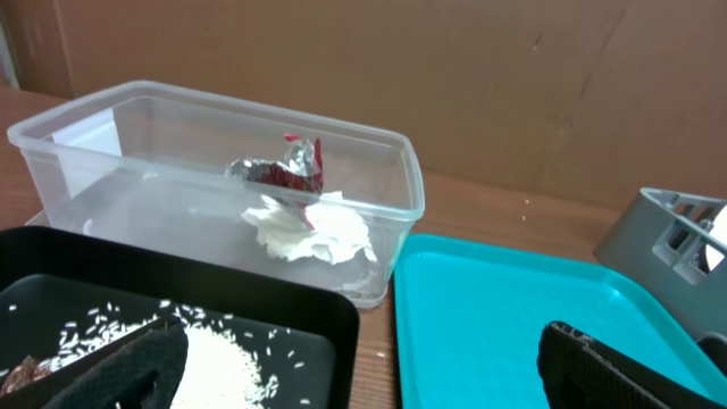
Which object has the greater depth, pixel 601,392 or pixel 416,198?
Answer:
pixel 416,198
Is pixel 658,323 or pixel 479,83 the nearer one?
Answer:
pixel 658,323
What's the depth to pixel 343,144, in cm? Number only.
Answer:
42.8
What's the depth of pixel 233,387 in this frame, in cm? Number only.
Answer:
23.9
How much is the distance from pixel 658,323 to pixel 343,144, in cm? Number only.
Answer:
39.1
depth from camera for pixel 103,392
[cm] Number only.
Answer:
6.6
